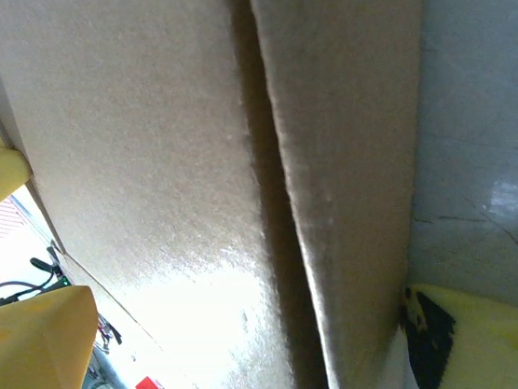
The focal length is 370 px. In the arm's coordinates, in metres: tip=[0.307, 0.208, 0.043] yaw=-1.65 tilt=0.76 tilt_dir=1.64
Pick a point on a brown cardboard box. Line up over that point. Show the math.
Brown cardboard box: at (133, 127)
Spot straight below the gripper: (252, 299)
Gap right in the image ≈ -0.040 m
Gap up in the image ≈ 0.036 m
Image right, in the arm's axes = (cos(yaw), sin(yaw)) = (cos(-1.65), sin(-1.65)) = (-0.079, -0.997)
Image up, in the arm's axes = (-sin(yaw), cos(yaw)) = (0.997, -0.079)
Move = gap right × image right + gap up × image up = -0.040 × (-0.079, -0.997) + 0.036 × (0.997, -0.079) = (0.039, 0.037) m
New position = tip + move = (0.307, 0.208) + (0.039, 0.037) = (0.346, 0.245) m
Distance to move = √(0.039² + 0.037²) = 0.054 m
Lined up to begin with (within 0.02 m)? 0.054 ≥ 0.02, so no
